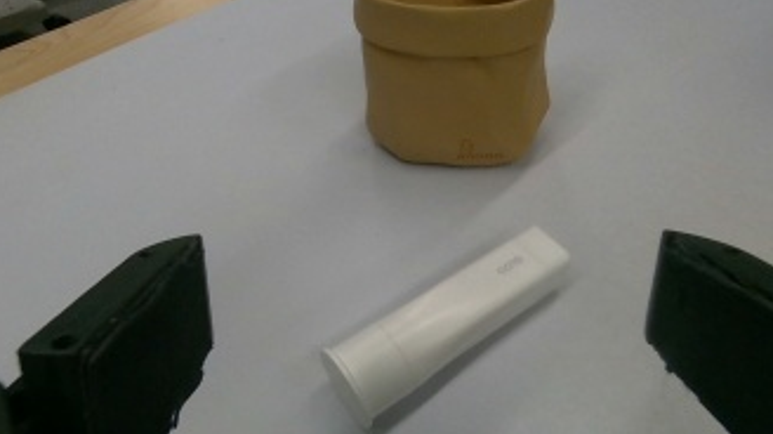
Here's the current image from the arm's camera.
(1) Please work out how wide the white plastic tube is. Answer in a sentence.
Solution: That'd be about 2.3 centimetres.
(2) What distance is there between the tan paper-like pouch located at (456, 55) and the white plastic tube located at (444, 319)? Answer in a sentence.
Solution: My estimate is 9.5 centimetres.
